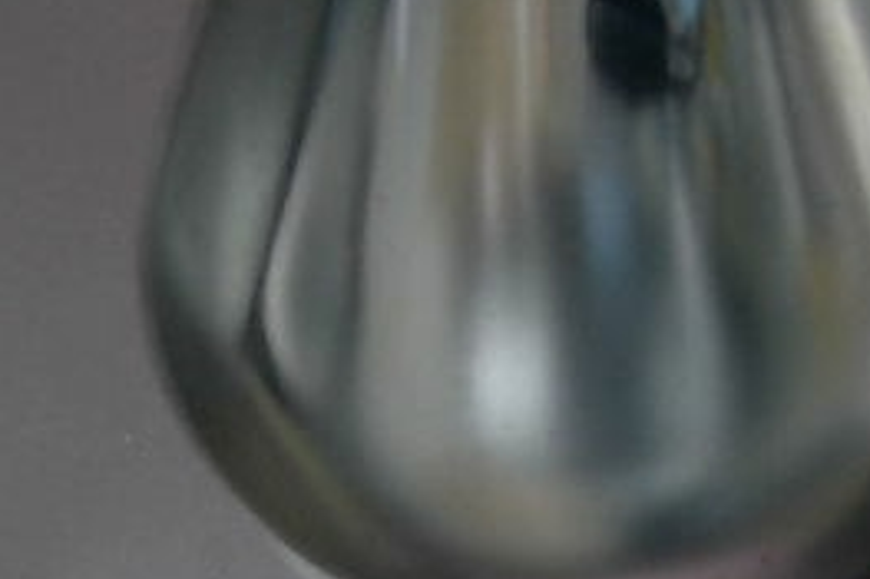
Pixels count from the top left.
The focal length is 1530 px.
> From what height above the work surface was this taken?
14.6 inches.
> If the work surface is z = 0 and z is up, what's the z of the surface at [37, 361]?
0.0 inches.
